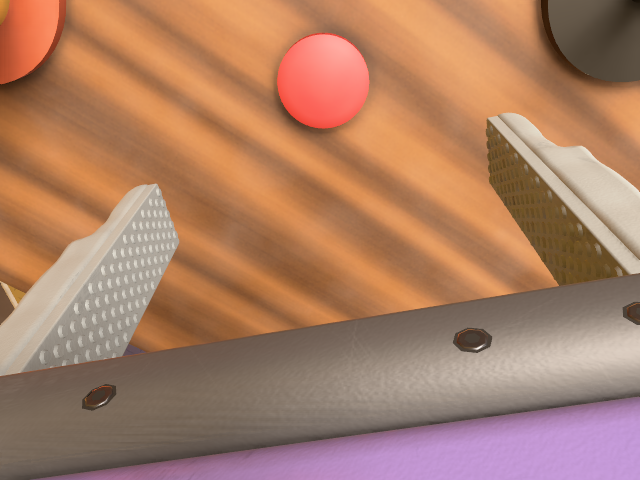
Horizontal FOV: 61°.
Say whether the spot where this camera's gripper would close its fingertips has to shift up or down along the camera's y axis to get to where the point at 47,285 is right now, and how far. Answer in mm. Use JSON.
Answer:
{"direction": "down", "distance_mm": 30}

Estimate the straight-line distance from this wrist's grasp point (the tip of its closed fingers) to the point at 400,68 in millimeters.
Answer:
130

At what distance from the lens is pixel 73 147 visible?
1.017 ft

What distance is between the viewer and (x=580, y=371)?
6.0 cm

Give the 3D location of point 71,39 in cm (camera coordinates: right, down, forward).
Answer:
(-13.0, -10.5, 28.3)

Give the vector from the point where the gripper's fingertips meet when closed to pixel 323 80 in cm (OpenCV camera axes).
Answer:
(0.1, -6.3, 9.3)

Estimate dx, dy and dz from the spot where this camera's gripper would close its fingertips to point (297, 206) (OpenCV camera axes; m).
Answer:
(-0.015, -0.001, 0.139)

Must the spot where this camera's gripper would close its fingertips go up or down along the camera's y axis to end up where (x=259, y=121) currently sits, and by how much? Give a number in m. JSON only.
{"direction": "up", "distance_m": 0.047}

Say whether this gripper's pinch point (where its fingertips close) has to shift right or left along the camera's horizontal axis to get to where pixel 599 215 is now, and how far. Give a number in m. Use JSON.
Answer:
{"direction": "right", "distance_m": 0.054}

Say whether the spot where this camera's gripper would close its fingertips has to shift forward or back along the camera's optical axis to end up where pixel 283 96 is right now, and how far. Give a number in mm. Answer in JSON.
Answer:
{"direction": "forward", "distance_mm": 100}

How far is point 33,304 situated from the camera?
125mm

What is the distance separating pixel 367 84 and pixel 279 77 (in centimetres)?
4.6

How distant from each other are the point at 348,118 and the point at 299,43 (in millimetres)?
46

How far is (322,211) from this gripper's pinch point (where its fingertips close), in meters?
0.140

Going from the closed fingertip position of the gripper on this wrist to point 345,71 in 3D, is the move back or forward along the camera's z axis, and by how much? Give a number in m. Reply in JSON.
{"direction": "forward", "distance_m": 0.091}

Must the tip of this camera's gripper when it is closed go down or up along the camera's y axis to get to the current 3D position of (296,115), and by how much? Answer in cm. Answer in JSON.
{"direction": "up", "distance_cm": 4.7}

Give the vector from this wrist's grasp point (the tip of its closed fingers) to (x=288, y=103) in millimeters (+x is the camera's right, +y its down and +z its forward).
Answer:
(-18, -53, 101)

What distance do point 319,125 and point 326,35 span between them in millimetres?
46

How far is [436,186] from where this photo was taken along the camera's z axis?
0.315 m

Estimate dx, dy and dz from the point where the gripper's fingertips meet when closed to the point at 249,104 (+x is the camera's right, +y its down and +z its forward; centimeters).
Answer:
(-4.0, -5.5, 11.1)
